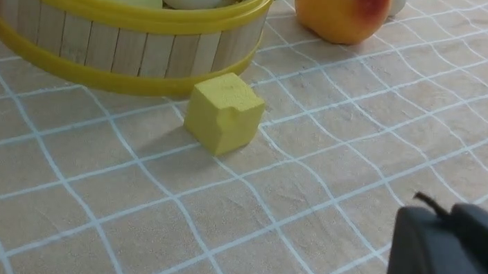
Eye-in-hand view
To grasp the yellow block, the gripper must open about 5.3 cm.
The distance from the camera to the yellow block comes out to 38.6 cm.
